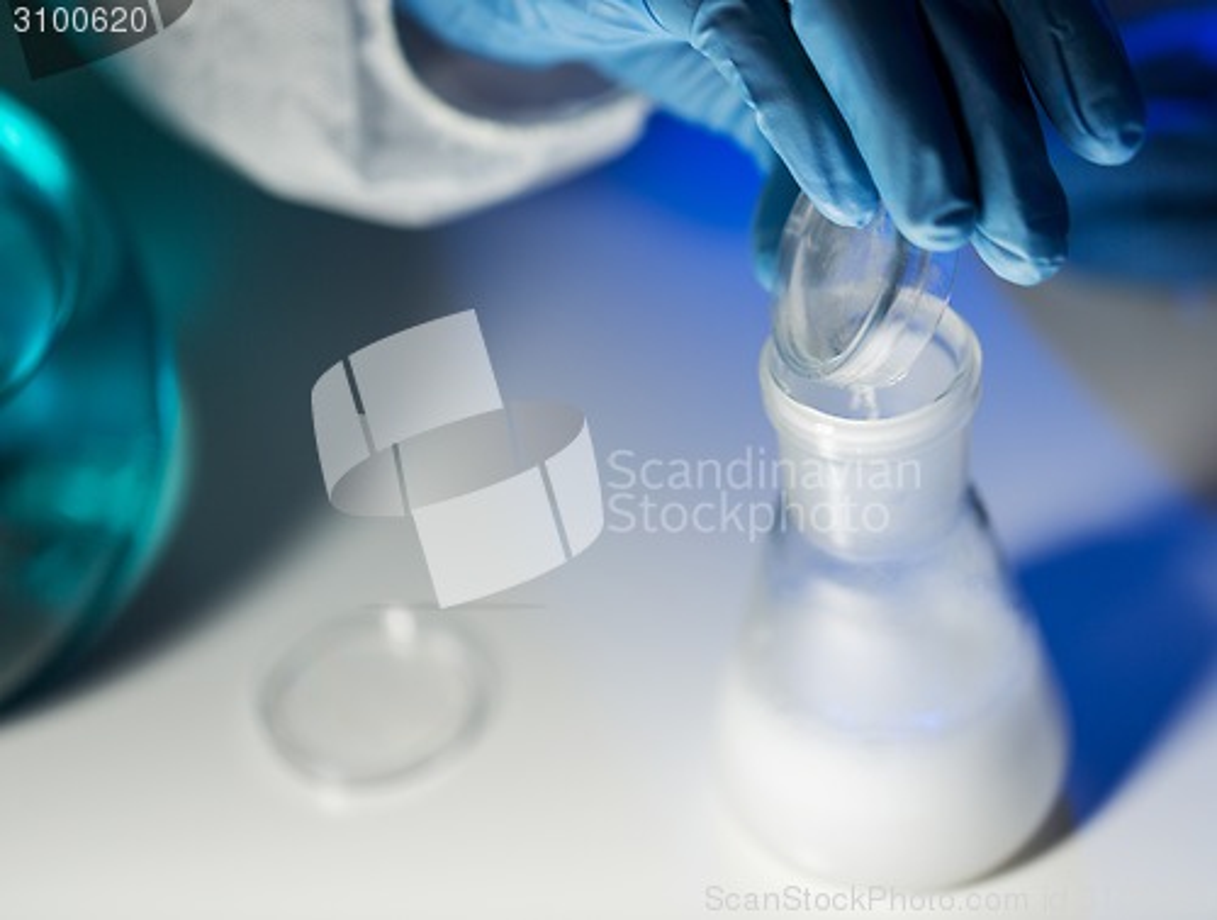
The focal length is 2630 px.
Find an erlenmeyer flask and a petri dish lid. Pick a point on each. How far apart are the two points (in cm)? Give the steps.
Erlenmeyer flask: pixel (887, 636), depth: about 55.4 cm
Petri dish lid: pixel (376, 697), depth: about 64.6 cm
Gap in the image plane: about 11.8 cm
Depth gap = 64.6 - 55.4 = 9.2 cm
Straight-line distance = sqrt(gap in the image plane^2 + depth gap^2) = sqrt(11.8^2 + 9.2^2) = 15.0 cm
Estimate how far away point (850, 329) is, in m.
0.529
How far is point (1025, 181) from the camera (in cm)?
51.8
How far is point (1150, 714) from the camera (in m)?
0.614
